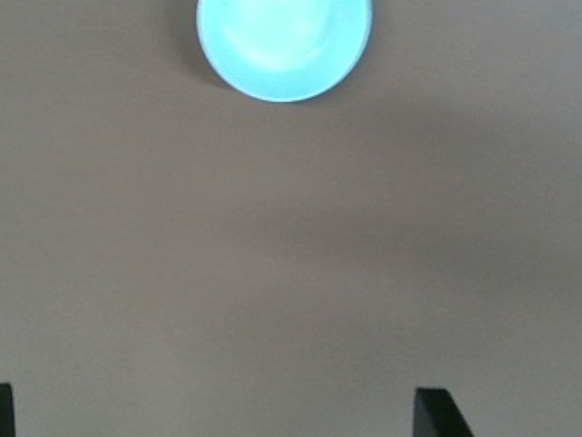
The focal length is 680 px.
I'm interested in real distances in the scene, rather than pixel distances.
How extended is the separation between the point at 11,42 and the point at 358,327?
37.8 cm

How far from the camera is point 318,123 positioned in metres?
0.541

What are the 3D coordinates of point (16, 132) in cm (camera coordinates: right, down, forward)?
(-21.6, -6.8, 52.1)

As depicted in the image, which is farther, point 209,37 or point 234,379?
point 234,379

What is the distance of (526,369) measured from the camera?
660mm

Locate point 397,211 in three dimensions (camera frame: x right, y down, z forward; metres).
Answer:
(0.089, -0.007, 0.579)

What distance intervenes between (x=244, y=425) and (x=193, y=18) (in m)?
0.382

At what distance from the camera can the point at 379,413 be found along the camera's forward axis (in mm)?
666

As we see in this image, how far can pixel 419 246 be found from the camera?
59.5 cm

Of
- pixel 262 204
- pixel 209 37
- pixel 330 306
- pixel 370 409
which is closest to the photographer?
pixel 209 37

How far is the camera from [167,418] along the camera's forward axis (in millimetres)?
648

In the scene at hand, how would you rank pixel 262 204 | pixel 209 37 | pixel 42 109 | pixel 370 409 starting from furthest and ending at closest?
pixel 370 409
pixel 262 204
pixel 42 109
pixel 209 37

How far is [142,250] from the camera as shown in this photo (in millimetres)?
574

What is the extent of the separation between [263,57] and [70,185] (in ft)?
0.616

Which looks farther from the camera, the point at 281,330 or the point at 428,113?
the point at 281,330

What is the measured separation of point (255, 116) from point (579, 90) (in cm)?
26.3

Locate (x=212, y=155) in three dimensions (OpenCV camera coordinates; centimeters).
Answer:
(-6.3, -5.1, 54.4)

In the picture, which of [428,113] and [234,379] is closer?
[428,113]

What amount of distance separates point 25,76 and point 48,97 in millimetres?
23

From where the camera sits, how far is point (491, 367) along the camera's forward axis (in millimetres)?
655

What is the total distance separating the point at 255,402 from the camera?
649 mm

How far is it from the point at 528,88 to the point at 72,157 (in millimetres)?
370

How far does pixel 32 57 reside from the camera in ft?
1.634
